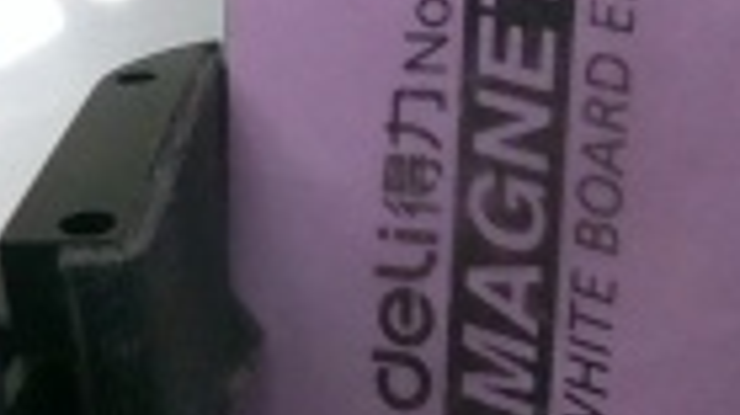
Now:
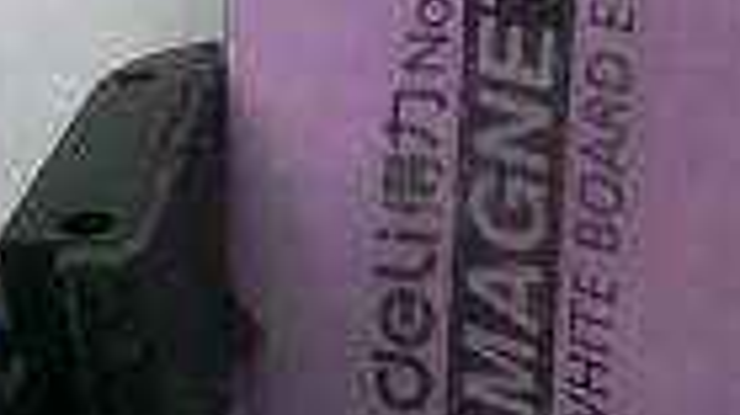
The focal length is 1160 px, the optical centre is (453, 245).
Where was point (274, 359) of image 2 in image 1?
moved
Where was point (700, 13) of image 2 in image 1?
moved
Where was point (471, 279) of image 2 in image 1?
moved
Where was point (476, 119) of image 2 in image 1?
moved
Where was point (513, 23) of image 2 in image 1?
moved
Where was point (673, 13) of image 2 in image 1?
moved
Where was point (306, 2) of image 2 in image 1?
moved
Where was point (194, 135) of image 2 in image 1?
on the gripper
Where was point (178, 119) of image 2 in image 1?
on the gripper
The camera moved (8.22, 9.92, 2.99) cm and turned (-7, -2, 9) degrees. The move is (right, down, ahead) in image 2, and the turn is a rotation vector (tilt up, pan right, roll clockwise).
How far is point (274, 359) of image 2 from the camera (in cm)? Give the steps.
In image 1: it moved, so can't triangulate
Depth ≈ 10.3 cm
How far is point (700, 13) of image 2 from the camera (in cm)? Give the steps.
In image 1: it moved, so can't triangulate
Depth ≈ 8.9 cm
